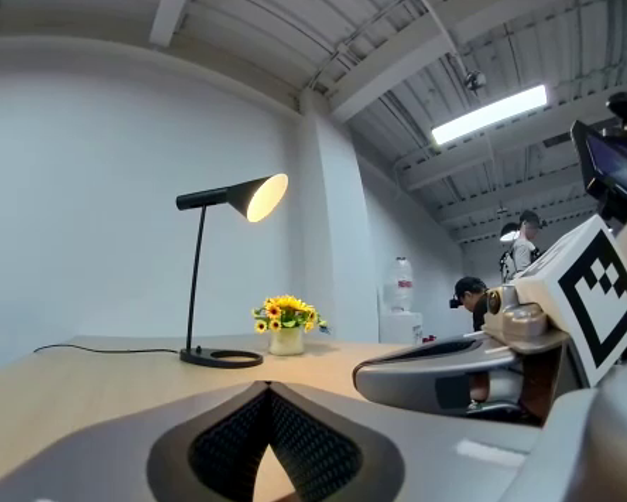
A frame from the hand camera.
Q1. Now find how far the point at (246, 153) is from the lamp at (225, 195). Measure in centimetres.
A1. 116 centimetres

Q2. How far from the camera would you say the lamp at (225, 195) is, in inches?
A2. 21 inches

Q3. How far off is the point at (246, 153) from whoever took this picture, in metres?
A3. 1.50 metres

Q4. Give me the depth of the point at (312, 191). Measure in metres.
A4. 1.72 metres

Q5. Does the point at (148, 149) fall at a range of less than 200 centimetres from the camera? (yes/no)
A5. yes

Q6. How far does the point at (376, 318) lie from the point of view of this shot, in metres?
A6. 1.63 metres

